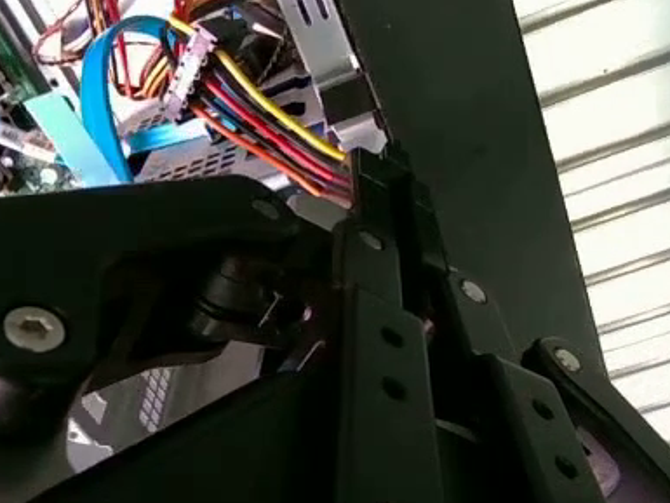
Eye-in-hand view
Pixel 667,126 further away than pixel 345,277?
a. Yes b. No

a. Yes

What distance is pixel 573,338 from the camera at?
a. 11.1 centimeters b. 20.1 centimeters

b. 20.1 centimeters

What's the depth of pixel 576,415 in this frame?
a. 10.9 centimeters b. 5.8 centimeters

a. 10.9 centimeters

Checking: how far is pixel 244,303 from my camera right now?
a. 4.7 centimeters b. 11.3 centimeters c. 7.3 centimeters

b. 11.3 centimeters

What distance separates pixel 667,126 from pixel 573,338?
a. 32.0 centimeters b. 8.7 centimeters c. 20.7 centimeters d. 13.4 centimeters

c. 20.7 centimeters

